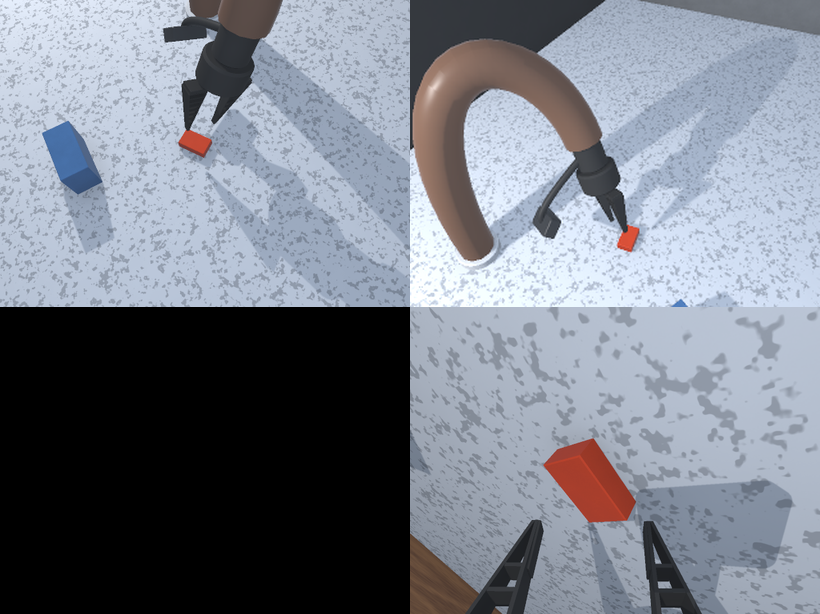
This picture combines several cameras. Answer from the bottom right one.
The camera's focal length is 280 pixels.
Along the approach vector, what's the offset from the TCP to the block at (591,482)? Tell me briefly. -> 1 inch ahead.
